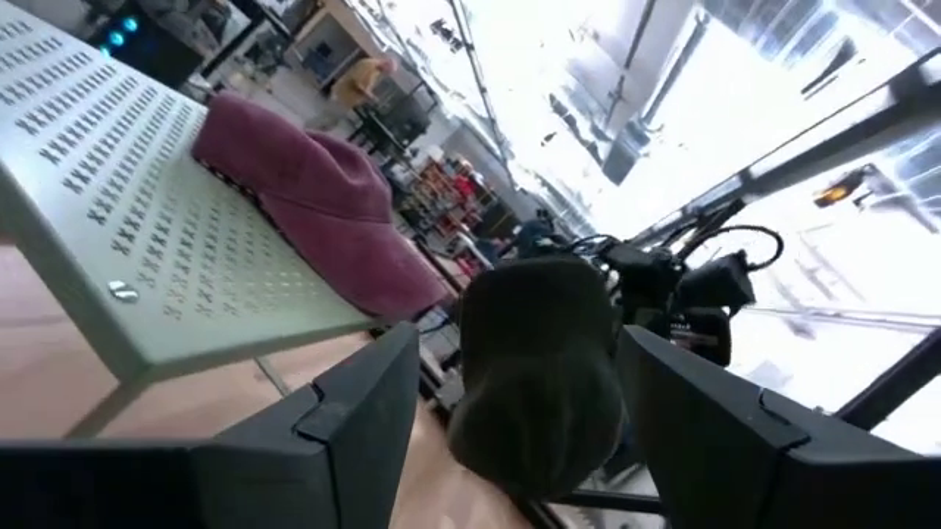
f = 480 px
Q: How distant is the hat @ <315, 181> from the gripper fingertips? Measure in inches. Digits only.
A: 10.3
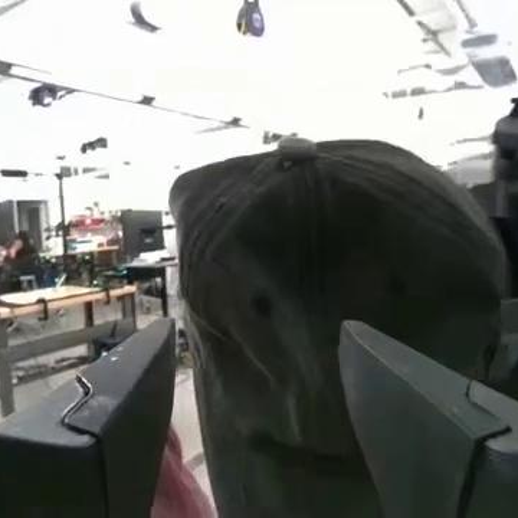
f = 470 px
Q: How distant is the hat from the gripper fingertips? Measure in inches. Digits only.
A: 2.8
